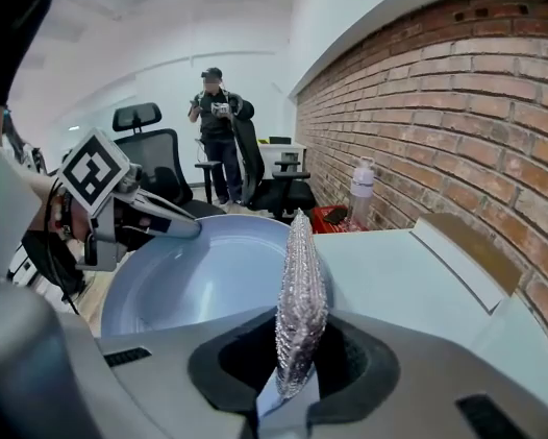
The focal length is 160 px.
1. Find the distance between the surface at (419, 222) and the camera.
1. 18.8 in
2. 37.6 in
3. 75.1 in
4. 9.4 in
4.
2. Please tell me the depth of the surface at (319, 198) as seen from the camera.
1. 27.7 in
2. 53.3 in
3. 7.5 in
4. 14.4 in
2.
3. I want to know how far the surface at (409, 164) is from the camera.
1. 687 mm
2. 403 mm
2.
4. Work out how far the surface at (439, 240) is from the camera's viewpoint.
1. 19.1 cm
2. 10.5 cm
1.
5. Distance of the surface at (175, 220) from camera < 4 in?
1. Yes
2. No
2.
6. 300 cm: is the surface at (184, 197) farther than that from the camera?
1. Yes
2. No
2.
